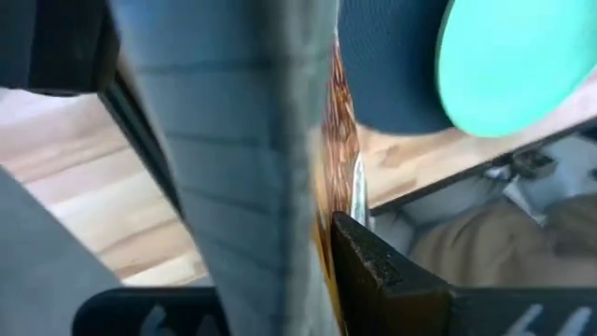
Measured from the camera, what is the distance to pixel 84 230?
338 mm

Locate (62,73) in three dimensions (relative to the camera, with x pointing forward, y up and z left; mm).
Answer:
(127, 41, 101)

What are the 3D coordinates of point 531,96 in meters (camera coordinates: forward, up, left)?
(0.399, 0.099, -0.307)

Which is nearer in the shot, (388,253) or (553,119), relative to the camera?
(388,253)

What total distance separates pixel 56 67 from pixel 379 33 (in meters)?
0.277

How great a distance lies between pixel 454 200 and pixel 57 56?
55.3 centimetres

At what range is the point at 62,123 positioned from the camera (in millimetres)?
272

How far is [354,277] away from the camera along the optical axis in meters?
0.073

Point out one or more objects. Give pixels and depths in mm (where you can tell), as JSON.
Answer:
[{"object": "plate", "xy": [513, 56], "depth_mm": 365}, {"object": "box", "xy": [252, 160]}]

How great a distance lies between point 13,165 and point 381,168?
40.4 centimetres

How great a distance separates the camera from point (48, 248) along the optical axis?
115.9 centimetres

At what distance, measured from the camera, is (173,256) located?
39.1 cm

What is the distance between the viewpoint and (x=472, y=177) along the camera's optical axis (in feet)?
1.595

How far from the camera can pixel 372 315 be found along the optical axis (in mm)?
61

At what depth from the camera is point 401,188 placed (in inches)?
17.73

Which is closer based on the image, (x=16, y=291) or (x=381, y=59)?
(x=381, y=59)

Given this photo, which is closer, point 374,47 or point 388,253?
point 388,253

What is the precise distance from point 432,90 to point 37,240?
1.431 meters
